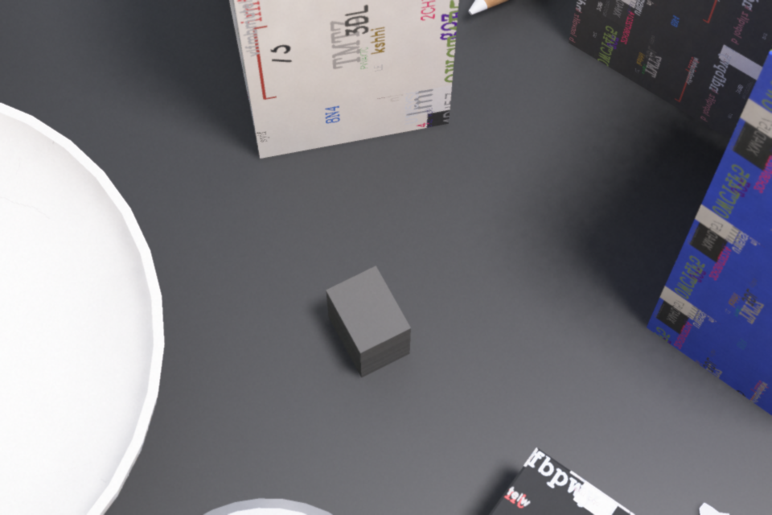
1. Next, the distance between the block seen at 368,321 and the spot at 447,165.
About 0.079m.
2. Next, the distance between the spot at 342,114 and the spot at 209,7.
About 0.079m.
3. Next, the distance between the spot at 88,306 and the spot at 359,434.
About 0.100m.
4. Next, the distance between the spot at 717,138 and the spot at 13,129.
About 0.248m.
5. Determine whether the block seen at 368,321 is located at a distance greater than 0.3m from the camera.
Yep.
6. What's the depth to the spot at 447,165?
About 0.587m.
7. is the spot at 342,114 further away than 0.3m from cam
Yep.
8. From the camera, how far is the spot at 13,129?
About 0.542m.
